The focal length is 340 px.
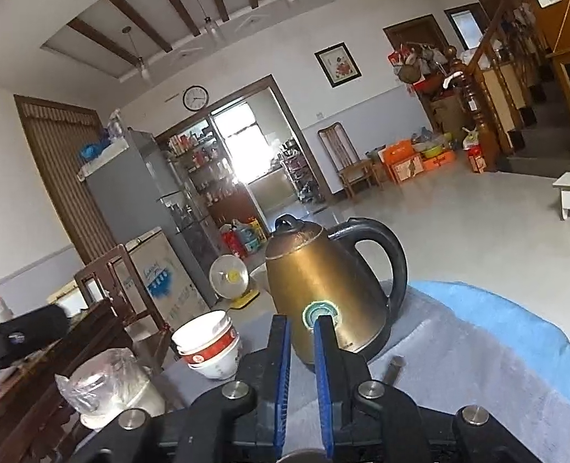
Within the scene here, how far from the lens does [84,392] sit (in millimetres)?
460

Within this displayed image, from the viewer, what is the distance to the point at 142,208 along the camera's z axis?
2.834 m

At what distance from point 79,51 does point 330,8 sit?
3440mm

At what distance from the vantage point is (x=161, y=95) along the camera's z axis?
14.089 ft

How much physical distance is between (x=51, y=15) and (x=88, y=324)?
2.291 m

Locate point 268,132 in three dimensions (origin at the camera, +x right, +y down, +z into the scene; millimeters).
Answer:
(-245, -1418, 4712)

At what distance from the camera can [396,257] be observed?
0.470 metres

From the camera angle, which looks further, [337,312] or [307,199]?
[307,199]

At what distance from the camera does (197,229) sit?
137.72 inches

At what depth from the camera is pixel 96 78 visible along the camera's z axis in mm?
3096

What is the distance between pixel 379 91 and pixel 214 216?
2921 millimetres

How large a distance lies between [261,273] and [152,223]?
3.897ft

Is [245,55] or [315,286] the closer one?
[315,286]

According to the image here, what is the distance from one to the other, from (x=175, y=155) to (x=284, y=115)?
160.9 cm

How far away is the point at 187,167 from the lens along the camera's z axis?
14.883 feet

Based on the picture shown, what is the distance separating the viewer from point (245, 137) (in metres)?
4.708

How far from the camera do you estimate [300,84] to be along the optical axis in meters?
4.370

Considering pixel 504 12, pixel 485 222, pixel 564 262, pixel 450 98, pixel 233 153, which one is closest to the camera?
pixel 564 262

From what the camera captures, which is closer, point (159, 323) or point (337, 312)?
point (337, 312)

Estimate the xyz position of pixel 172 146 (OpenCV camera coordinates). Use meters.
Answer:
(-1.596, -1.191, 4.485)

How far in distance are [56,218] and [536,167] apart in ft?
12.375

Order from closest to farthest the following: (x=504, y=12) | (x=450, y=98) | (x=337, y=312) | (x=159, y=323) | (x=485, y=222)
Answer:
(x=337, y=312) → (x=159, y=323) → (x=485, y=222) → (x=504, y=12) → (x=450, y=98)

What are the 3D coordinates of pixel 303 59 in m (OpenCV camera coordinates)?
(0.241, -2.410, 4.285)
